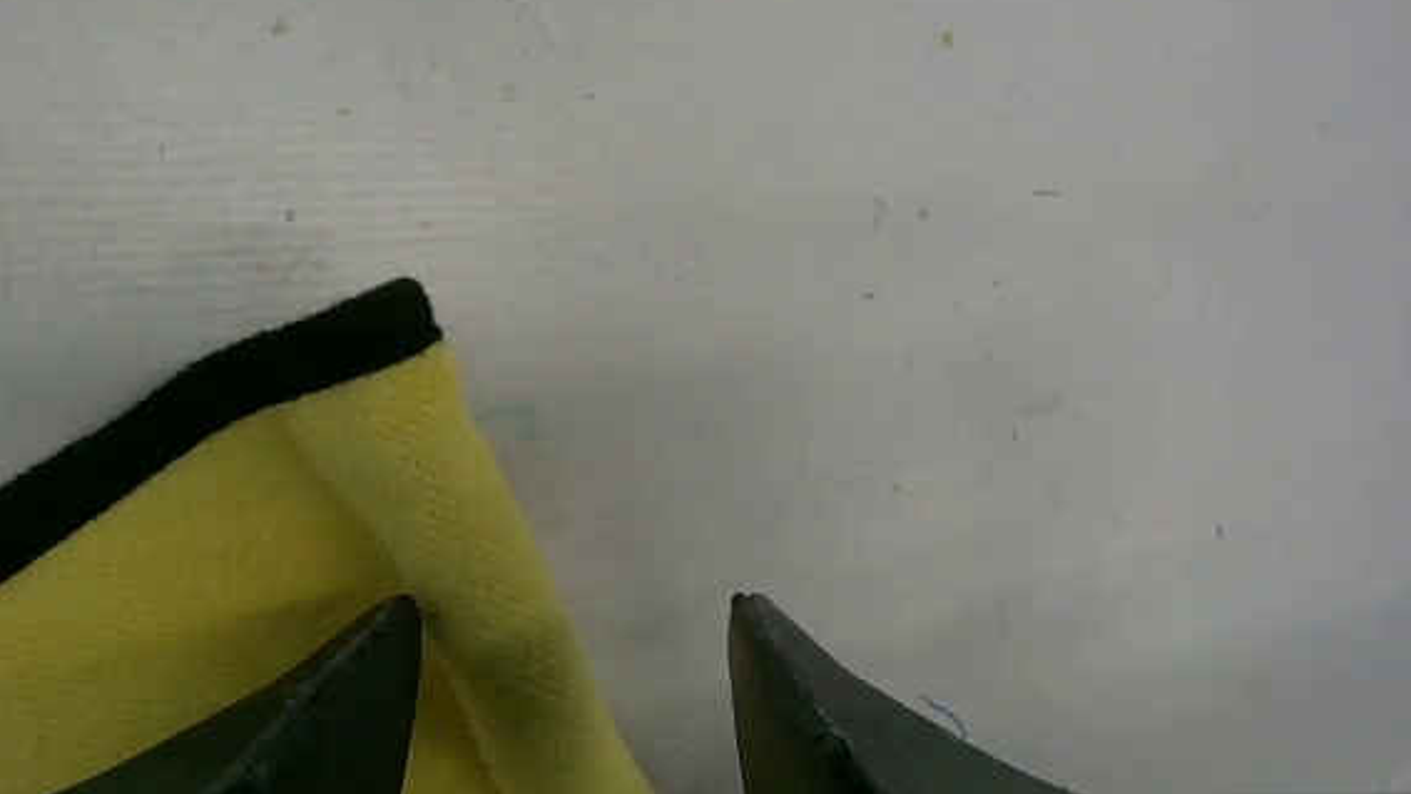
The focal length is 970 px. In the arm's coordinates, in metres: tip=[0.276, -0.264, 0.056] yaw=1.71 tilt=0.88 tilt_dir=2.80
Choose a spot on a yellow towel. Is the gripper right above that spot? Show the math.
Yellow towel: at (307, 476)
Spot straight below the gripper: (519, 580)
Gap right in the picture: about -0.032 m
Gap up in the picture: about 0.019 m
Picture right, in the arm's axes = (cos(yaw), sin(yaw)) = (cos(1.71), sin(1.71)) = (-0.139, 0.990)
Picture up, in the arm's axes = (-sin(yaw), cos(yaw)) = (-0.990, -0.139)
Move = gap right * picture right + gap up * picture up = -0.032 * (-0.139, 0.990) + 0.019 * (-0.990, -0.139) = (-0.014, -0.034) m
Goal = tip + move = (0.276, -0.264) + (-0.014, -0.034) = (0.262, -0.298) m
Length of the move = sqrt((-0.014)^2 + (-0.034)^2) = 0.037 m
Lined up (within 0.02 m)? 0.037 >= 0.02, so no
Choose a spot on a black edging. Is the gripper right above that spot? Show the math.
Black edging: at (384, 327)
Spot straight below the gripper: (519, 580)
Gap right in the picture: about -0.019 m
Gap up in the picture: about 0.044 m
Picture right, in the arm's axes = (cos(yaw), sin(yaw)) = (cos(1.71), sin(1.71)) = (-0.139, 0.990)
Picture up, in the arm's axes = (-sin(yaw), cos(yaw)) = (-0.990, -0.139)
Move = gap right * picture right + gap up * picture up = -0.019 * (-0.139, 0.990) + 0.044 * (-0.990, -0.139) = (-0.041, -0.025) m
Goal = tip + move = (0.276, -0.264) + (-0.041, -0.025) = (0.235, -0.289) m
Length of the move = sqrt((-0.041)^2 + (-0.025)^2) = 0.048 m
Lined up (within 0.02 m)? 0.048 >= 0.02, so no
